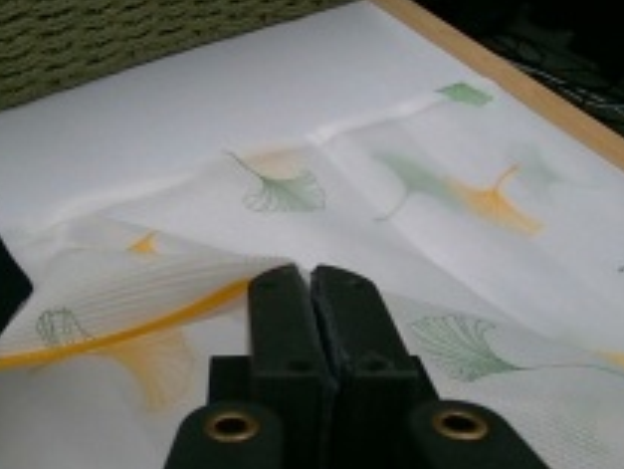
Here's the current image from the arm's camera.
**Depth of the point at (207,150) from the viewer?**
0.341 metres

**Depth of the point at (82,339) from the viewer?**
0.232 metres

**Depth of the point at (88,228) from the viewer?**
0.275 metres

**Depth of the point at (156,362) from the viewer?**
0.232 metres

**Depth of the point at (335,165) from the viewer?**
0.353 metres

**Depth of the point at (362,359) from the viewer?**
0.083 metres

